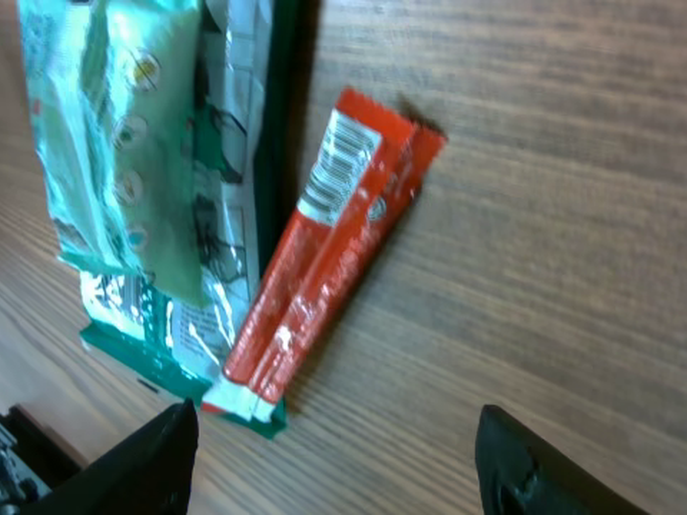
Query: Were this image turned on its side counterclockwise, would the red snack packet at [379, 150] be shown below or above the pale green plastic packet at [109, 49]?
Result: Above
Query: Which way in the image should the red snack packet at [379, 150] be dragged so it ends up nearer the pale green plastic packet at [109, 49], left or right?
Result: Left
